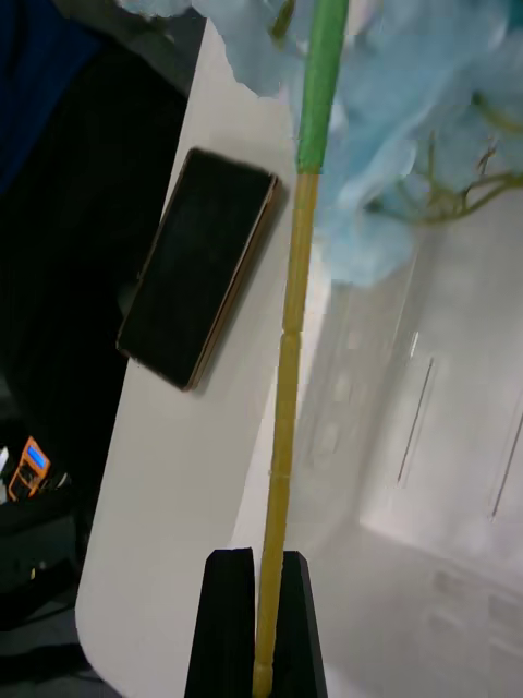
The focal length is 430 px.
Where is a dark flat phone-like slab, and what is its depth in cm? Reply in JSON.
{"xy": [196, 284], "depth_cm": 30.7}
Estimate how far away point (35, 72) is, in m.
0.517
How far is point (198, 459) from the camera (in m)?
0.321
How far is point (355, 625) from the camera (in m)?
0.174
